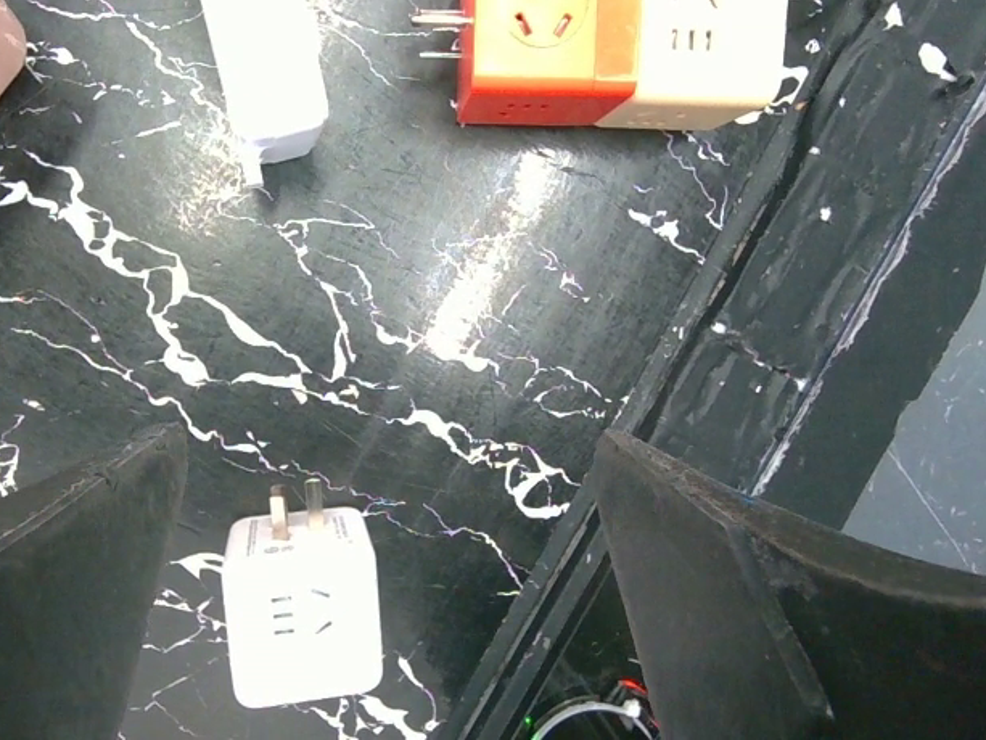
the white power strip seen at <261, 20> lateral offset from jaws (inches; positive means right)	-1.5
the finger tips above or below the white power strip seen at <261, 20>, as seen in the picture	below
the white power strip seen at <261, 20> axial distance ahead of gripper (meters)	0.130
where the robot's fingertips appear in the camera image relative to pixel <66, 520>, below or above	above
